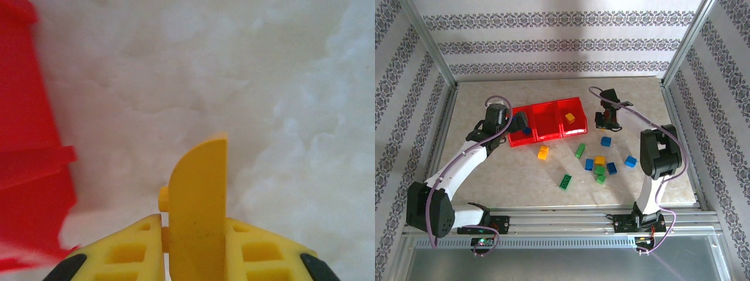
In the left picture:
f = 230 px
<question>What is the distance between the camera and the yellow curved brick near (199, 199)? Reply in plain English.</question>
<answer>The yellow curved brick near (199, 199) sits 7.3 cm from the camera.</answer>
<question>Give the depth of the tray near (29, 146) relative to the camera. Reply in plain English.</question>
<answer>In camera coordinates, the tray near (29, 146) has a depth of 10.8 cm.</answer>
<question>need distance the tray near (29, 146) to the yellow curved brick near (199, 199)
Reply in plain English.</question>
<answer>The Euclidean distance from the tray near (29, 146) to the yellow curved brick near (199, 199) measures 8.7 cm.</answer>
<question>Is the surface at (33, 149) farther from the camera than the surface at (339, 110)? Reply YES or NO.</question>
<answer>NO</answer>
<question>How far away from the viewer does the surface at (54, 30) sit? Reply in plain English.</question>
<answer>From the lens, the surface at (54, 30) is about 14.5 cm away.</answer>
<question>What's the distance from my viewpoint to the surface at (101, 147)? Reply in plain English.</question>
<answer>The image puts the surface at (101, 147) at a depth of 14.8 cm.</answer>
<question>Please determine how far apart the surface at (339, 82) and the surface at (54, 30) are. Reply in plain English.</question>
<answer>The surface at (339, 82) and the surface at (54, 30) sit about 17.6 cm from each other.</answer>
